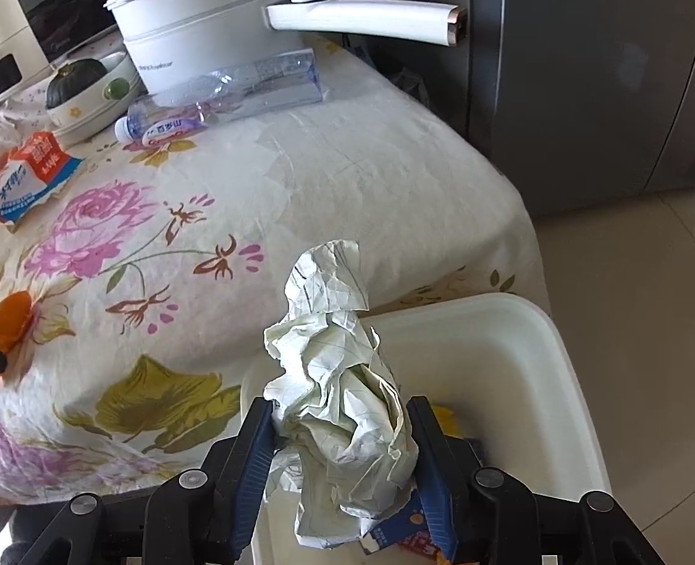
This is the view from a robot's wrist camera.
In camera coordinates, the spot at pixel [80, 375] has a depth of 20.6 cm.
The z-distance from the camera to the spot at pixel [580, 153] is 46.8 cm.
The spot at pixel [337, 283] is at a depth of 10.9 cm.
Of the pair the spot at pixel [289, 360] and the spot at pixel [215, 48], the one farther out is the spot at pixel [215, 48].
Between the spot at pixel [540, 116] and the spot at pixel [517, 7], the lens is nearest to the spot at pixel [517, 7].
